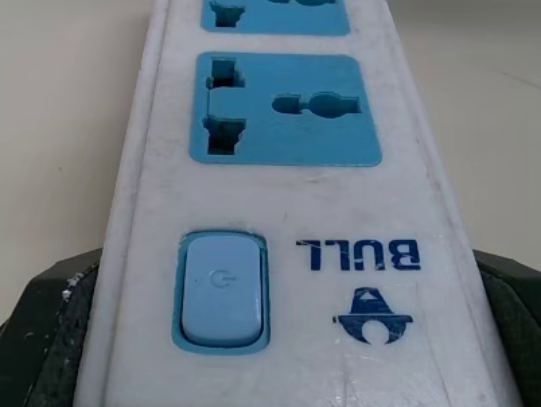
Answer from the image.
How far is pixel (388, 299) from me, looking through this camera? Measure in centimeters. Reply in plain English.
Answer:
Somewhere near 7.3 centimetres.
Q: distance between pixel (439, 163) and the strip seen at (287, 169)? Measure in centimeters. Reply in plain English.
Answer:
About 2.6 centimetres.
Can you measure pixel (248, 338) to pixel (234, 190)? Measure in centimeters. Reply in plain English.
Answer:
It's about 2.5 centimetres.
